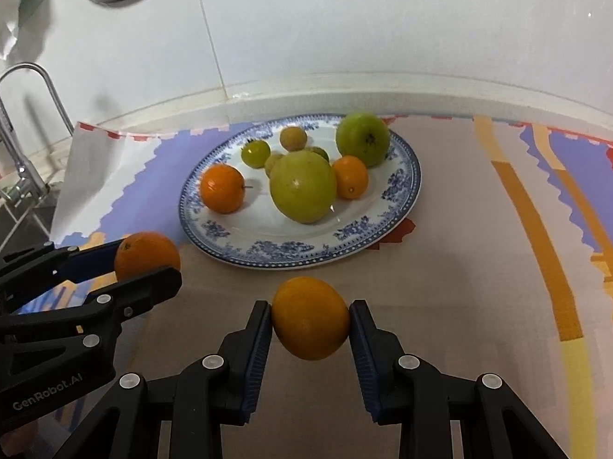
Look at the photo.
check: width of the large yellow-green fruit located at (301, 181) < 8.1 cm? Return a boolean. True
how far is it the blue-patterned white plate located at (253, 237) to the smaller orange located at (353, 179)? 8.6 cm.
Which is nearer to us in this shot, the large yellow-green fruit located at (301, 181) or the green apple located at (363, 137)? The large yellow-green fruit.
